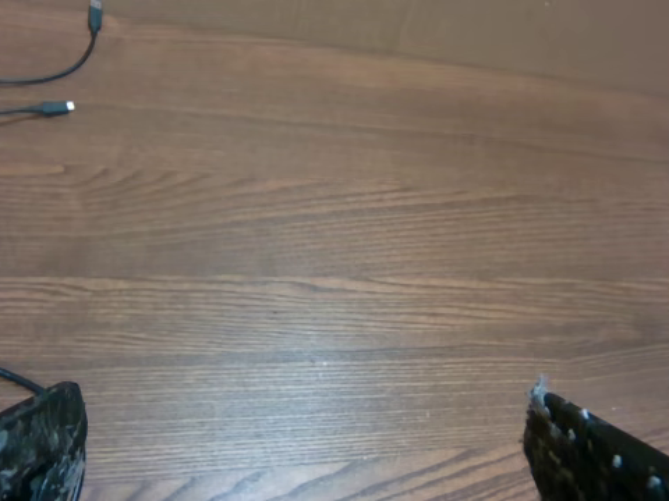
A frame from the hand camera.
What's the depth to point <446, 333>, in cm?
43.9
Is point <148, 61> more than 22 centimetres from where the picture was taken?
Yes
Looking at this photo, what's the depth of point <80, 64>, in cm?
49.4
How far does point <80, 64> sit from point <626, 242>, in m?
0.689
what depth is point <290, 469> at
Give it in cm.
33.7
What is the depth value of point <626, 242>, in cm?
58.1
